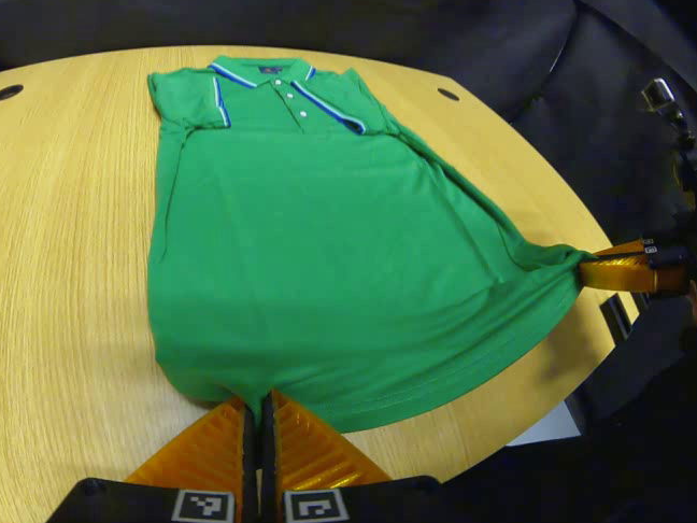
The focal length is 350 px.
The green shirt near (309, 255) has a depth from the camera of 0.26 m.
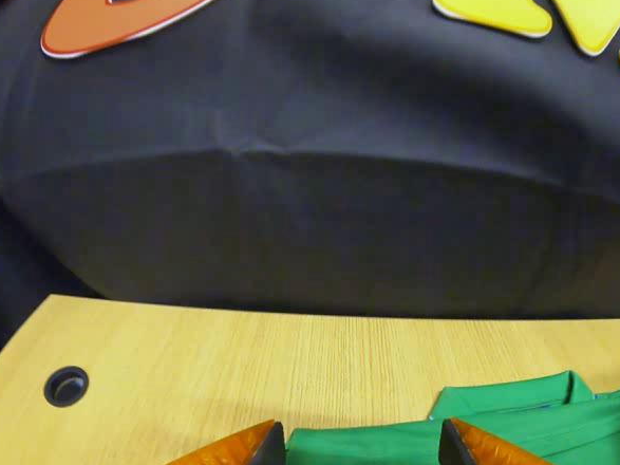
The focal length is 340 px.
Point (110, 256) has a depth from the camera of 0.33 m.
